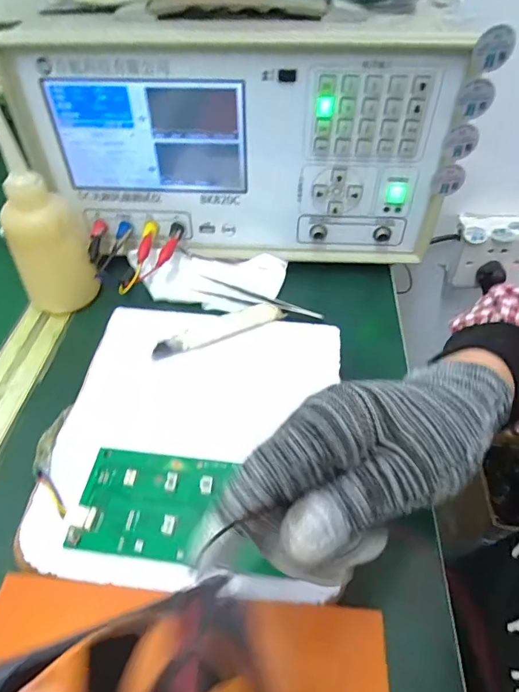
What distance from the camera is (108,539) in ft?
0.852

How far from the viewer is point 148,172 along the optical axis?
39.4cm

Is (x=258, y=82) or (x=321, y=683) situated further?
(x=258, y=82)

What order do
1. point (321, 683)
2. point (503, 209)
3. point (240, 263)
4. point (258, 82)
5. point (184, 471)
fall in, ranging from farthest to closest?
point (503, 209)
point (240, 263)
point (258, 82)
point (184, 471)
point (321, 683)

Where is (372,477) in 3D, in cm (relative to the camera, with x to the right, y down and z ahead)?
(4.5, 5.3, 18.1)

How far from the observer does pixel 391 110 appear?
1.122 feet

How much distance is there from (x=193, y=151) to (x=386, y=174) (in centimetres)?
16.4

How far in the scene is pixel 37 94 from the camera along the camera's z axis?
34.9 centimetres

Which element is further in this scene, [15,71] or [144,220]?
[144,220]

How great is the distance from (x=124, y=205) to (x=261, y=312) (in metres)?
0.167

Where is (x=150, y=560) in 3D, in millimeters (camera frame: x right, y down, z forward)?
(-61, 121, 254)

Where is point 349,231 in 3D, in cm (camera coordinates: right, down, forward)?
(8.4, -10.7, 42.1)

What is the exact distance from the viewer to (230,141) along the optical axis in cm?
37.2

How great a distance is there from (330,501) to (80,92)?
352 millimetres

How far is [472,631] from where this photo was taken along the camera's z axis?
23.6 centimetres

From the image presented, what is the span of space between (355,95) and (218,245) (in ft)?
0.577

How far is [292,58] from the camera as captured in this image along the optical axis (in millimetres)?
320

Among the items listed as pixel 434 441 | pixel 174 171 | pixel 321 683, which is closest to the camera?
pixel 434 441

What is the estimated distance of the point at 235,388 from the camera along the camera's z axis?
34.8cm

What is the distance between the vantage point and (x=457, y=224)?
612 millimetres

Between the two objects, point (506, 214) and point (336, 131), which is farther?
point (506, 214)

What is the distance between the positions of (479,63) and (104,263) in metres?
0.344

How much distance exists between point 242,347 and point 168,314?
2.82 inches
